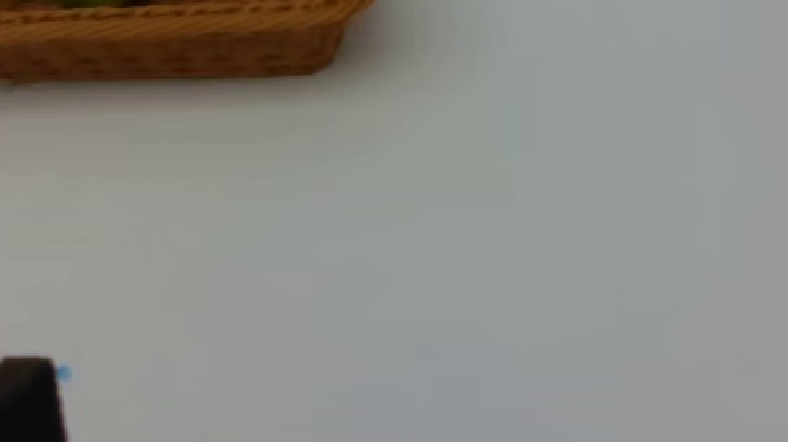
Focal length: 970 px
Determine the left-right offset of the orange-tan basket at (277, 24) from the fingertips.
Options: 6.0 cm right | 6.0 cm left
=> 6.0 cm left
Approach-axis distance from fingertips to the orange-tan basket, please.
Options: 36.4 cm | 77.9 cm
=> 36.4 cm
